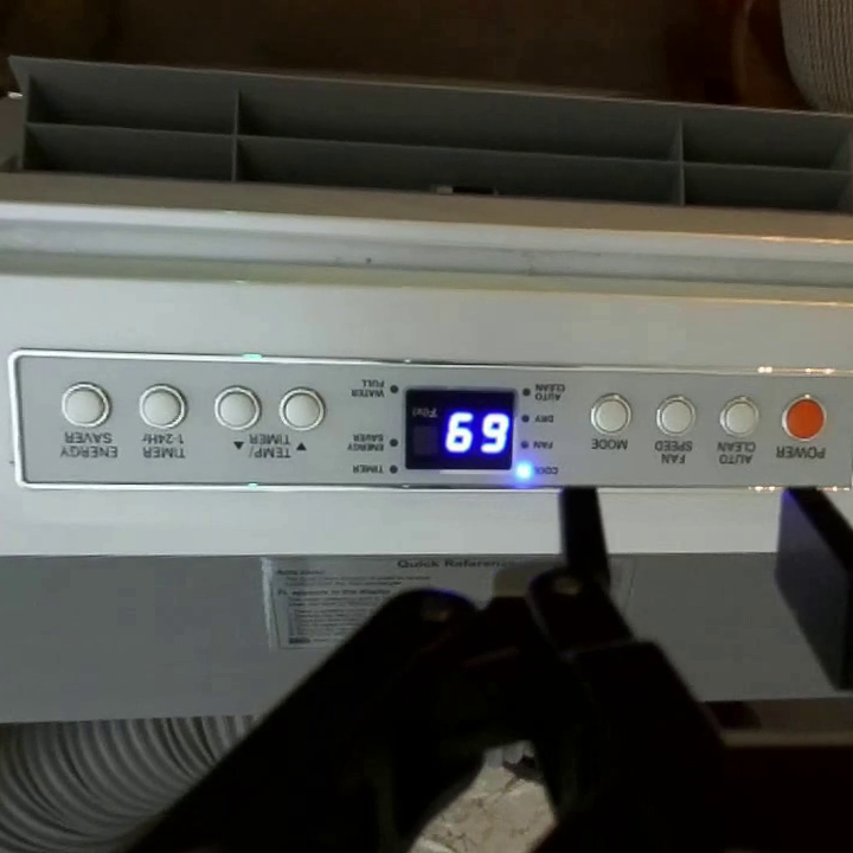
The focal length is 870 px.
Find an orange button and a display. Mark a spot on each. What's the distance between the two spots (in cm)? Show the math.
Orange button: at (805, 412), depth ≈ 34.0 cm
Display: at (457, 416), depth ≈ 32.5 cm
Gap in the image plane ≈ 13.4 cm
Depth gap = 34.0 - 32.5 = 1.5 cm
Distance = √(gap in the image plane² + depth gap²) = √(13.4² + 1.5²) = 13.5 cm
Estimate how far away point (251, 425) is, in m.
0.315
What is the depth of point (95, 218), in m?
0.293
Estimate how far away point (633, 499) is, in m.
0.340
